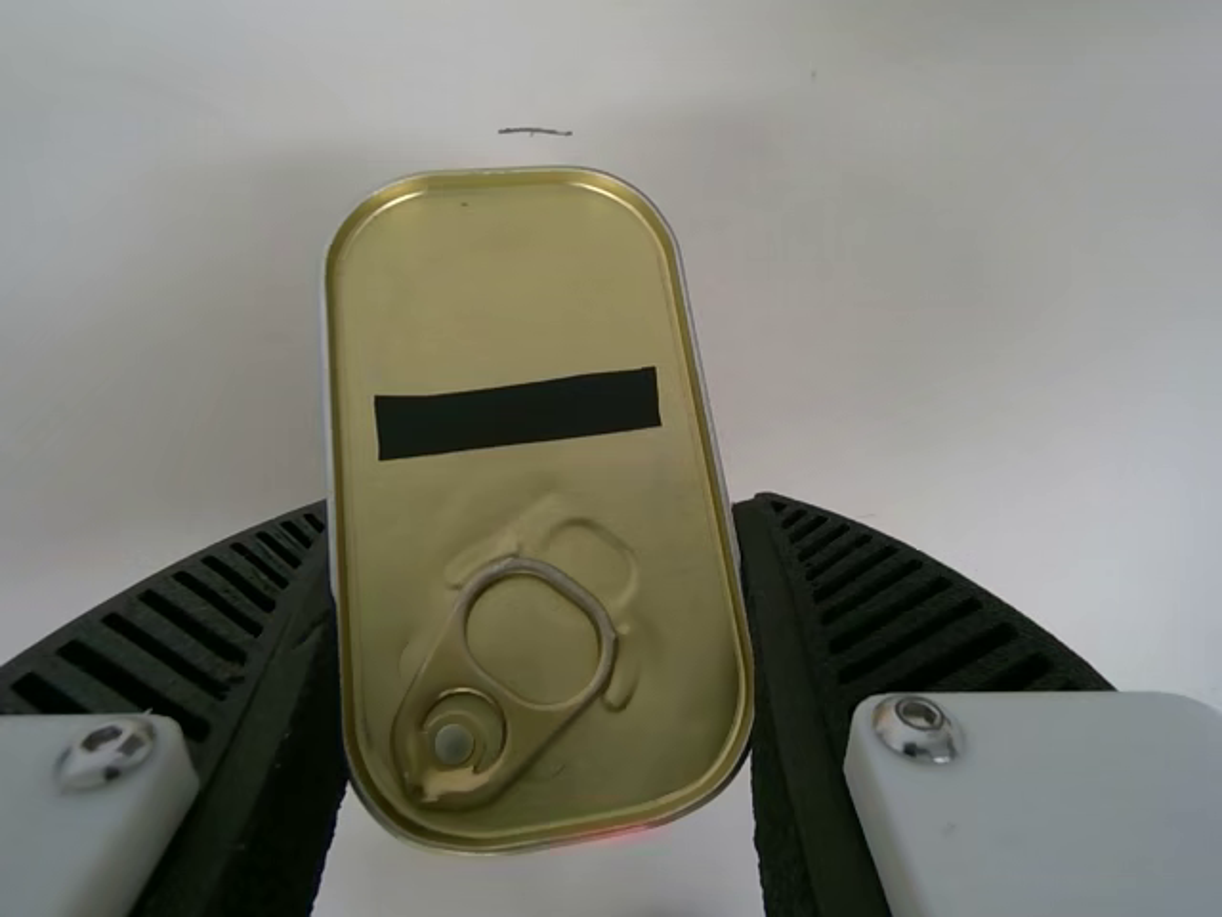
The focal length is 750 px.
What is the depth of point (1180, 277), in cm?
26.6
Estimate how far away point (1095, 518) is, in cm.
25.1
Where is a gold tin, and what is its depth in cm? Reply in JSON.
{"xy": [545, 650], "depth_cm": 10.2}
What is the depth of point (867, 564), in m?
0.102
